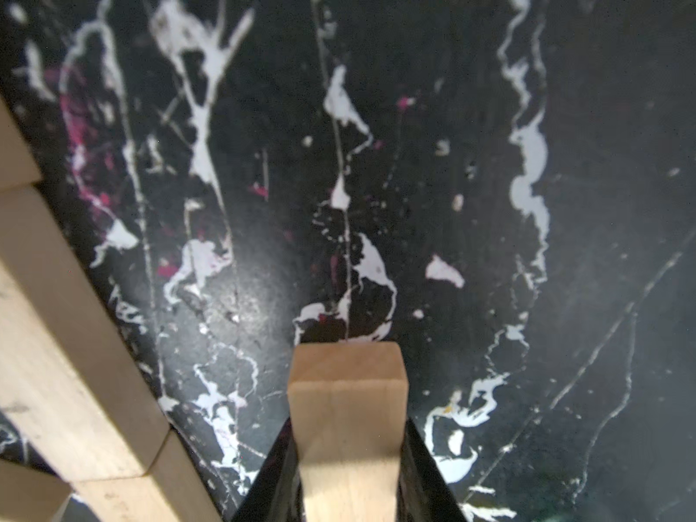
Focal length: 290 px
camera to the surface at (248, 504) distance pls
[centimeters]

6.3 cm.

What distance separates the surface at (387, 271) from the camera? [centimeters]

7.3 cm.

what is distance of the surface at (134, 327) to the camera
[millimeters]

80 mm.

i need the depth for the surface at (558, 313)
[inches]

3.1 in.

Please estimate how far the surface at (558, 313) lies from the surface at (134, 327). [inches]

4.6 in.

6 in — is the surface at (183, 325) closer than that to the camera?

Yes.

